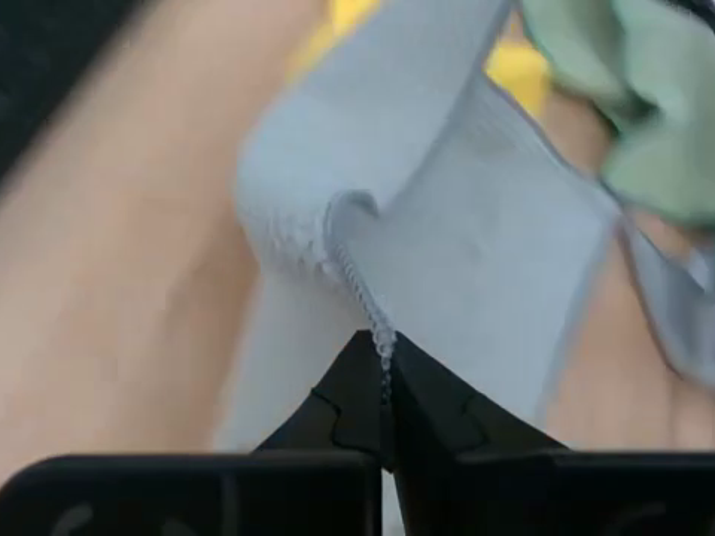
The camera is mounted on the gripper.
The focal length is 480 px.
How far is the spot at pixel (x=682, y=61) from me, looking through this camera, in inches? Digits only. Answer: 17.5
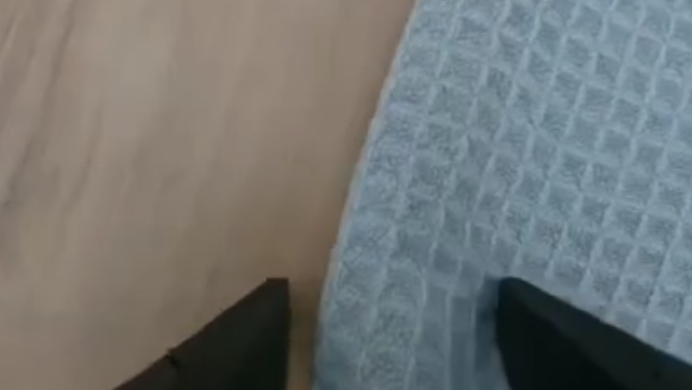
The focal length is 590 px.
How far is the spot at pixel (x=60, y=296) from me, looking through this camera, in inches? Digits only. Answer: 4.0
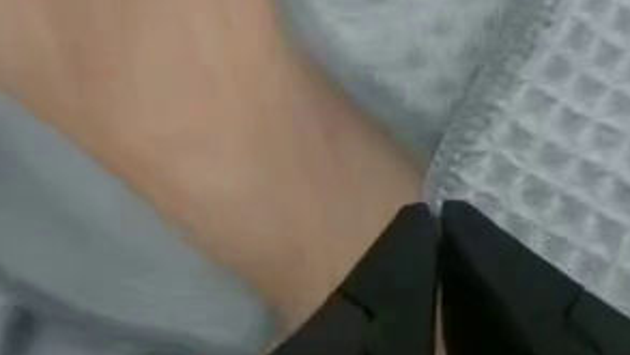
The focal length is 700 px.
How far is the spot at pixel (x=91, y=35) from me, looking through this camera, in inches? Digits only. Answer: 6.2
